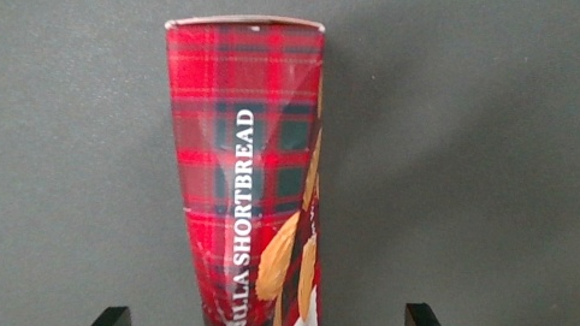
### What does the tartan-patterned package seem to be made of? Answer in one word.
Cardboard

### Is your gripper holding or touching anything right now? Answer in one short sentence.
No, my gripper's fingers are wide apart and not touching anything.

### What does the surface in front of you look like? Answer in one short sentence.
It is a plain, smooth dark grey surface with soft shadows on it.

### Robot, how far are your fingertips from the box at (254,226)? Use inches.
2.2 in

